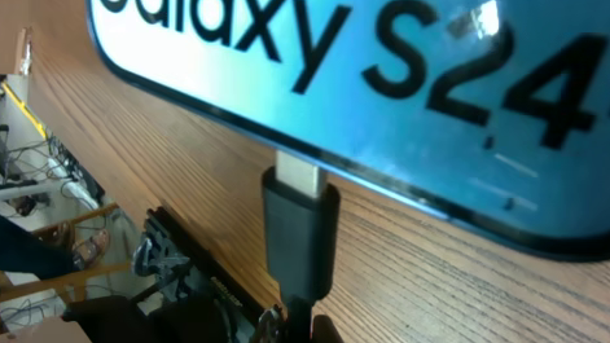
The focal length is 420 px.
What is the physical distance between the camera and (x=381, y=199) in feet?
1.045

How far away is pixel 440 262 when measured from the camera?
295mm

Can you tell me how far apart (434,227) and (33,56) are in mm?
676

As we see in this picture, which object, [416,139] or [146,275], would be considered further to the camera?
[146,275]

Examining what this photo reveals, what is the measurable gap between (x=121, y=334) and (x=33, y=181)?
8.250ft

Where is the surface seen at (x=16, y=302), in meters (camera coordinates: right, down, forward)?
(-1.065, 0.483, 1.534)

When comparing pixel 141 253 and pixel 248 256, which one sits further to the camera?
pixel 141 253

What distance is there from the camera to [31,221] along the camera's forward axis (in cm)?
236.7

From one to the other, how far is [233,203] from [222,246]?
5.3 cm

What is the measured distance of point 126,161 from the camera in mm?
534

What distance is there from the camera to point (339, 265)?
35.0cm

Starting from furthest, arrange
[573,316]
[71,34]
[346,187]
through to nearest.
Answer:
[71,34]
[346,187]
[573,316]

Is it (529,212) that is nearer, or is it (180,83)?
(529,212)

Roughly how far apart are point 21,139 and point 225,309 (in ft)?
9.424

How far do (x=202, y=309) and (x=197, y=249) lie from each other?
8.5cm

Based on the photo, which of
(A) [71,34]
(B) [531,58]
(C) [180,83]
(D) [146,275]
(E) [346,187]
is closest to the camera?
(B) [531,58]

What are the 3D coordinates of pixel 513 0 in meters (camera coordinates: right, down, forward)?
(0.017, -0.014, 0.033)

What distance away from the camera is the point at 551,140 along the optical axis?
33 mm

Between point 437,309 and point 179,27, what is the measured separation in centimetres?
29.6

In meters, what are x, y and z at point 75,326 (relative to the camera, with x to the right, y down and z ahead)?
(-0.164, 0.111, 0.297)

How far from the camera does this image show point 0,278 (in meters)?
1.542

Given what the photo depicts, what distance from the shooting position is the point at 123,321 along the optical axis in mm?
325

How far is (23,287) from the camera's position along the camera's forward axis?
1543mm
